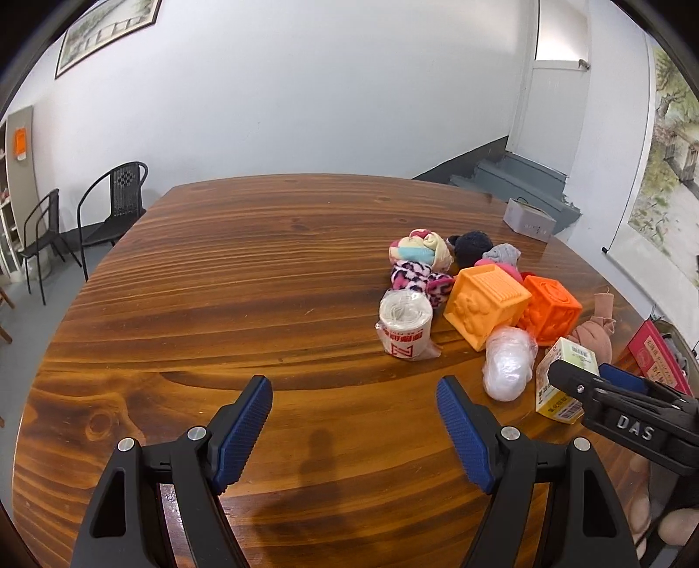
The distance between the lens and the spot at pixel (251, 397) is 9 centimeters.
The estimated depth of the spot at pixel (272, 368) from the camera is 18 centimeters.
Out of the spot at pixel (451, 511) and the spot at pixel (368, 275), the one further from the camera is the spot at pixel (368, 275).
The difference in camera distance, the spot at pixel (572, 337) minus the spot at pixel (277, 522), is 10 centimeters.
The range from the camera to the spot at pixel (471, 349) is 22 centimeters.
